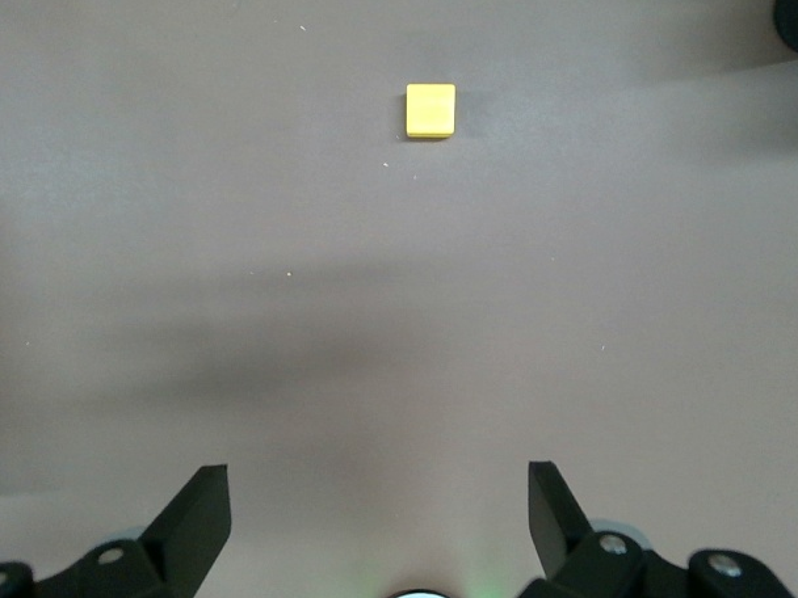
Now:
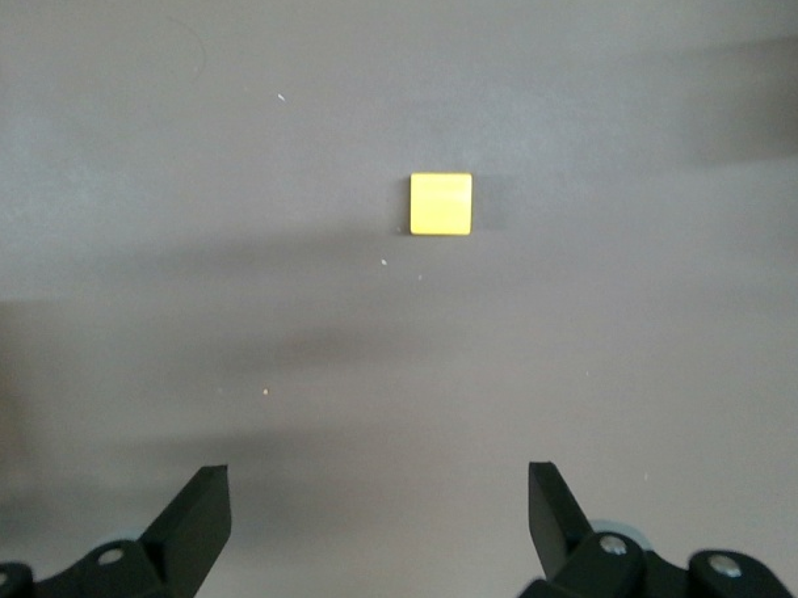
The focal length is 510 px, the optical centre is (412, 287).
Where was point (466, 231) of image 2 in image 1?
[451, 130]
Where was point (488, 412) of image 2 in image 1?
[472, 293]
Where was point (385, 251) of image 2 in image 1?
[386, 156]
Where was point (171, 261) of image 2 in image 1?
[212, 165]
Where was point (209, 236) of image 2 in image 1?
[243, 143]
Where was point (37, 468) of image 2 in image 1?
[101, 341]
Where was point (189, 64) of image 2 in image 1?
[229, 1]
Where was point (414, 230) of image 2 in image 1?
[409, 131]
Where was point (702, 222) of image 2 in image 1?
[648, 130]
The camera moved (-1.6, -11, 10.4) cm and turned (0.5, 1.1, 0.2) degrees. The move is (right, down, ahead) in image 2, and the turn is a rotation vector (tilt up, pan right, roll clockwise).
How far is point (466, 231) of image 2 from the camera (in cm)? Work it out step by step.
Match in image 1: (451, 130)
Lens distortion: small
With the camera's turn undone = (451, 130) rotated by (-0.5, -1.1, -0.2) degrees = (441, 135)
Disparity in y = 135 - 231 = -96 px
Pixels from centre = 135 - 287 = -152 px
Depth = (focal length * move down - pixels from centre * move ahead) / disparity = (510 * (-11) - (-152) * 10.4) / (-96) = (-5610 - (-1580.8)) / (-96) = -4029.2 / (-96) = 42.0 cm
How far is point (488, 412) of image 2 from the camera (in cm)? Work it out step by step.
Match in image 1: (472, 293)
Lens distortion: small
With the camera's turn undone = (472, 293) rotated by (-0.5, -1.1, -0.2) degrees = (462, 297)
Disparity in y = 297 - 412 = -115 px
Pixels from centre = 297 - 287 = 10 px
Depth = (focal length * move down - pixels from centre * move ahead) / disparity = (510 * (-11) - 10 * 10.4) / (-115) = (-5610 - 104) / (-115) = -5714 / (-115) = 49.7 cm
